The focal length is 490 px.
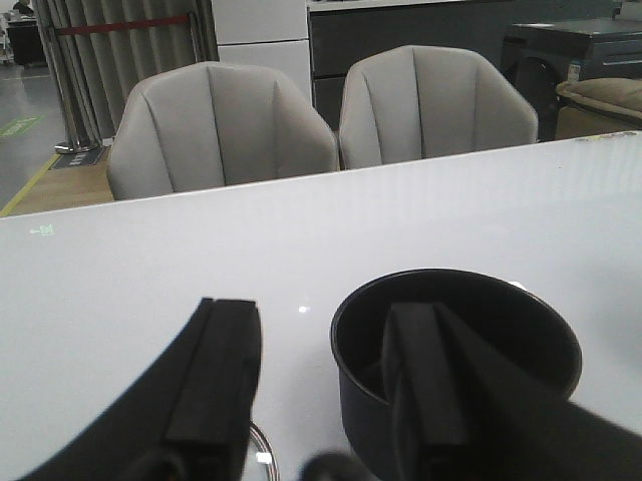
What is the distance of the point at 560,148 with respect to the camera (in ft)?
3.139

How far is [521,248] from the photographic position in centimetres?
63.0

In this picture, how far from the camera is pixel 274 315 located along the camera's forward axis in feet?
1.727

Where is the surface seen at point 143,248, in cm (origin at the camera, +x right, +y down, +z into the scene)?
(-24.6, 4.1, 68.4)

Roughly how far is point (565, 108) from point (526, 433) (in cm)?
202.7

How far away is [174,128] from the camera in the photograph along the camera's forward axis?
108.3cm

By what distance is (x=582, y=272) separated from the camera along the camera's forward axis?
57.3 cm

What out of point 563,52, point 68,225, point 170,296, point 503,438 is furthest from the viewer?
point 563,52

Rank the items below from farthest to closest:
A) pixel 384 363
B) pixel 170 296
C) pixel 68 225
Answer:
1. pixel 68 225
2. pixel 170 296
3. pixel 384 363

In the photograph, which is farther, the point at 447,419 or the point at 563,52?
the point at 563,52

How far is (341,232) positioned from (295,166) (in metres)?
0.459

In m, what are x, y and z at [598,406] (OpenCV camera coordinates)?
(0.220, 0.150, 0.395)

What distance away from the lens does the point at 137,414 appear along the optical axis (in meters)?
0.075

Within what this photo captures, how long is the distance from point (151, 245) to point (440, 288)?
0.432m

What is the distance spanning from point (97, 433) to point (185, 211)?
73.8 centimetres

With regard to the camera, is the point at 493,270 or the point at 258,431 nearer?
the point at 258,431

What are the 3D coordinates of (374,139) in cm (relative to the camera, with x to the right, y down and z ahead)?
(12.7, -18.8, 117.8)

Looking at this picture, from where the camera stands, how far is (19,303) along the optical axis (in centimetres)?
57.9

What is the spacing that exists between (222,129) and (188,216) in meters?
0.422

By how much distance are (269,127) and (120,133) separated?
315mm

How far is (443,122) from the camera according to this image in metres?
1.231

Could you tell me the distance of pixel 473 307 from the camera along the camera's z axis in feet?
1.361

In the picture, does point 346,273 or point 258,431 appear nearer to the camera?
point 258,431
